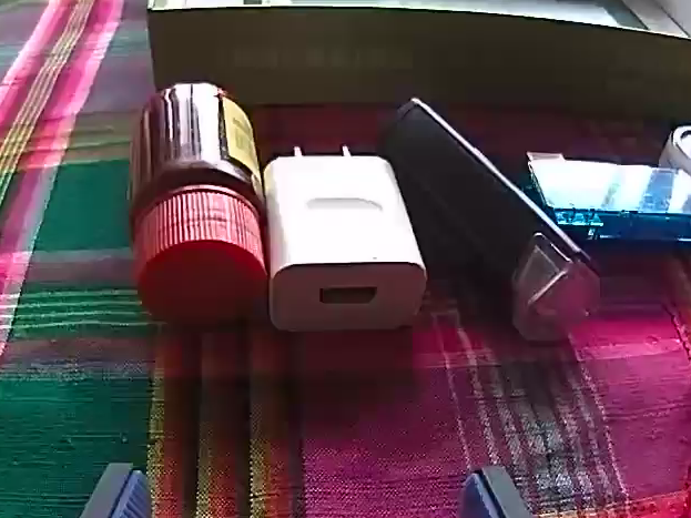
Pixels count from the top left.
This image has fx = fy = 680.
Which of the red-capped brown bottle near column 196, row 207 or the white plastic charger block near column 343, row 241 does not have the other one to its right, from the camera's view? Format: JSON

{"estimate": "the white plastic charger block"}

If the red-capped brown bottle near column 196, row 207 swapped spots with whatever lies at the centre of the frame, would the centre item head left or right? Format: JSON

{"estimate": "left"}

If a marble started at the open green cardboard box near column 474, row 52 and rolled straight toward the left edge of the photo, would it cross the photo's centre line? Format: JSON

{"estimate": "yes"}

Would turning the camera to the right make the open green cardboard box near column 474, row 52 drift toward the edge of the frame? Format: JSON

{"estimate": "no"}

